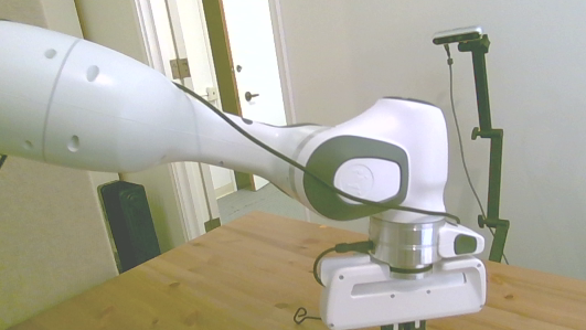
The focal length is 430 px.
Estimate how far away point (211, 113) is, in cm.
47.0
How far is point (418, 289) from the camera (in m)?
0.487
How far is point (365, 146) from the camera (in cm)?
41.1
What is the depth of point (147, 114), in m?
0.354
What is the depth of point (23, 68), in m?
0.317
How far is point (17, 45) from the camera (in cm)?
32.1
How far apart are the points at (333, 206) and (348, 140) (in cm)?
6.4
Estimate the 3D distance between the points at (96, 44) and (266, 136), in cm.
20.6
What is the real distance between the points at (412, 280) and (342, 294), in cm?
8.3
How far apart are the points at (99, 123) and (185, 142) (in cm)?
11.6
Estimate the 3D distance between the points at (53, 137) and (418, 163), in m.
0.325
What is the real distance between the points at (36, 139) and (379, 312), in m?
0.370
